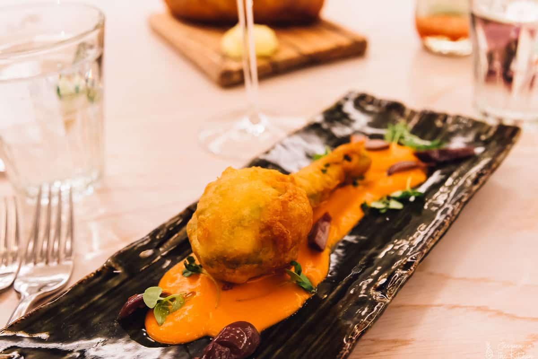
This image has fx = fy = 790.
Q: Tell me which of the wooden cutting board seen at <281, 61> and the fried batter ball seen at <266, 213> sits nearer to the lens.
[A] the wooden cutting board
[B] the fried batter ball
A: B
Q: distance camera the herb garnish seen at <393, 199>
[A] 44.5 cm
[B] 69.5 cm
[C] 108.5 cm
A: A
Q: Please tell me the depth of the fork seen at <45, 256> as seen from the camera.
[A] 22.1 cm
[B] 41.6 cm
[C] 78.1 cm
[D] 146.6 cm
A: B
